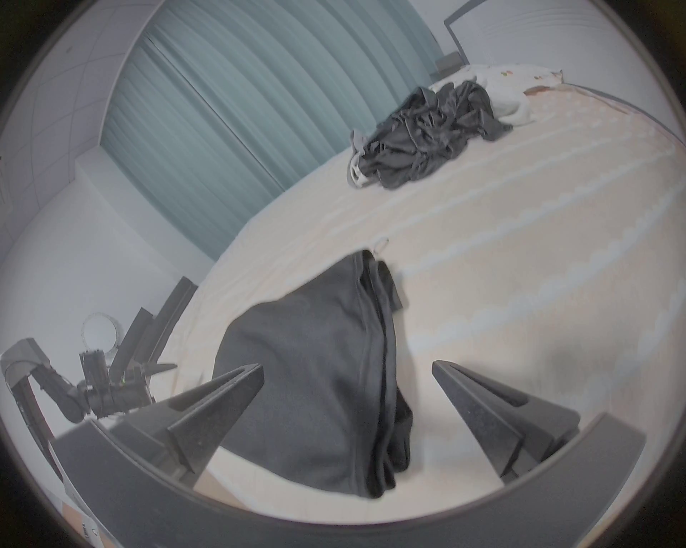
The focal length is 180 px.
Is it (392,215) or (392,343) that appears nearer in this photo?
(392,343)

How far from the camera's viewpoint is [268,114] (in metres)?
1.114

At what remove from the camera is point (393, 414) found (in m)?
0.103

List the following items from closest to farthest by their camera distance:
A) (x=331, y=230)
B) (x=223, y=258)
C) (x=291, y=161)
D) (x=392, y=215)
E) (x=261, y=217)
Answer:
(x=392, y=215)
(x=331, y=230)
(x=223, y=258)
(x=261, y=217)
(x=291, y=161)

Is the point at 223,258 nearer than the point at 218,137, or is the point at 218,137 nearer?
the point at 223,258

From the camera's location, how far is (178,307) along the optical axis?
1.774m

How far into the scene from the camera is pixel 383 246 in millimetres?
230

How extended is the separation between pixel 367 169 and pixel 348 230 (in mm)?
127

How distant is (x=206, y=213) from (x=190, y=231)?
499 millimetres

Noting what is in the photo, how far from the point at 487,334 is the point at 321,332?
14.5cm

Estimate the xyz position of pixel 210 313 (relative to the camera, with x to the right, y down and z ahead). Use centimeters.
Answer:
(-42.5, 12.6, 50.9)

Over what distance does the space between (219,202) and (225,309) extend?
6.075ft

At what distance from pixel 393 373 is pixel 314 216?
416mm

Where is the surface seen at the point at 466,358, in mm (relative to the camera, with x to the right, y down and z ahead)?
(84, 57, 105)

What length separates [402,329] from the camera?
149 millimetres

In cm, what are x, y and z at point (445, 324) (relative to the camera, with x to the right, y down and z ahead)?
(7.9, 3.8, 13.0)

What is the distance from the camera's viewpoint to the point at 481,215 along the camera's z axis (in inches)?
6.55

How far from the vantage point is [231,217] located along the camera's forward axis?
1.849m

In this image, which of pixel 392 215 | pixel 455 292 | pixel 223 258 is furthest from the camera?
pixel 223 258

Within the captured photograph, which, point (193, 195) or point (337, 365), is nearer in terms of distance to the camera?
point (337, 365)

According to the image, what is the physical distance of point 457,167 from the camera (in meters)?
0.245

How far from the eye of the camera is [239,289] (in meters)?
0.454

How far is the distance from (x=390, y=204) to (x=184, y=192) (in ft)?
7.945
